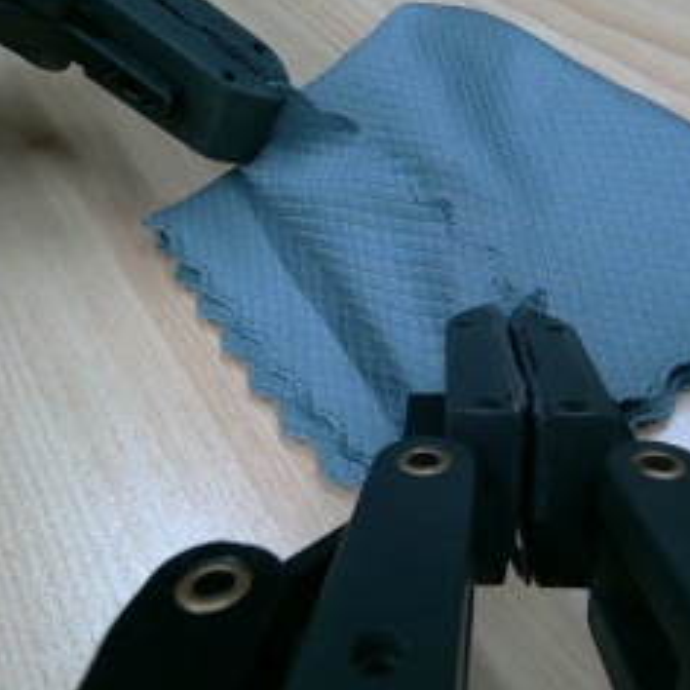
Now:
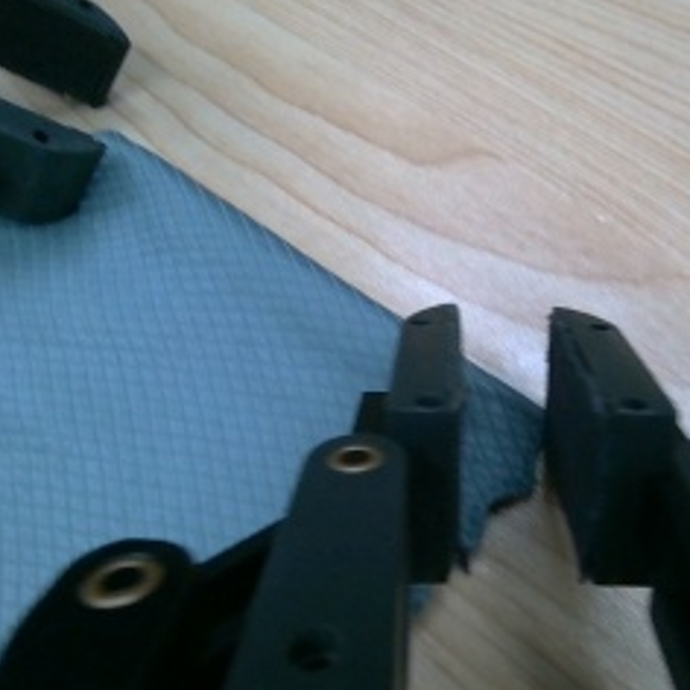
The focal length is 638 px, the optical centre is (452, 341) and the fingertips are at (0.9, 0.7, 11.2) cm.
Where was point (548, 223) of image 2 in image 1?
out of view
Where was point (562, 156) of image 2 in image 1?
out of view
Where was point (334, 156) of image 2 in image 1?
[643, 59]
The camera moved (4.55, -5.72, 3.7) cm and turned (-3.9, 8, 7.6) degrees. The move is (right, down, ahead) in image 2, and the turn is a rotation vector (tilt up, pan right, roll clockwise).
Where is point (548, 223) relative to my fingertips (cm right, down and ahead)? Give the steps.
Match in image 1: out of view, so can't triangulate
Depth ≈ 13.4 cm
Right of the camera = (x - centre x) * depth / focal length = (548 - 452) * 13.4 / 638 = 2.0 cm
Down from the camera = (y - centre y) * depth / focal length = (223 - 341) * 13.4 / 638 = -2.5 cm
Offset = (right, down, depth) - fingertips = (2.0, -2.5, 13.4) - (0.9, 0.7, 11.2) = (1.1, -3.2, 2.2) cm
Is that point where the fingertips would close? no
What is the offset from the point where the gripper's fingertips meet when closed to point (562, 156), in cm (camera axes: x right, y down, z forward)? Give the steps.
Match in image 1: out of view, so can't triangulate
Depth ≈ 14.3 cm
Right of the camera = (x - centre x) * depth / focal length = (562 - 452) * 14.3 / 638 = 2.5 cm
Down from the camera = (y - centre y) * depth / focal length = (156 - 341) * 14.3 / 638 = -4.1 cm
Offset = (right, down, depth) - fingertips = (2.5, -4.1, 14.3) - (0.9, 0.7, 11.2) = (1.6, -4.8, 3.1) cm
Is that point where the fingertips would close? no
